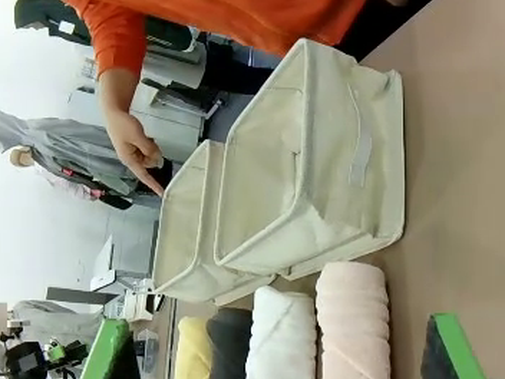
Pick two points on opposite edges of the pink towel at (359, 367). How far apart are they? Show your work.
True size ≈ 7.1 cm
Edges: (321, 367), (391, 368)
Size in pixels = sqrt((391 - 321)^2 + (368 - 367)^2) = 70 px
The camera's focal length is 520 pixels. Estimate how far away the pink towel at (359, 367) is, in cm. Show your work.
Depth = focal length * true size / size in pixels = 520 * 7.1 / 70 = 52.7 cm
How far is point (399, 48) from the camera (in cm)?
62.9
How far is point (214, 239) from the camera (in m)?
0.755
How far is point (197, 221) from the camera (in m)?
1.036
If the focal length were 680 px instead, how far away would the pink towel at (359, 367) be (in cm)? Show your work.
Depth = focal length * true size / size in pixels = 680 * 7.1 / 70 = 69.0 cm
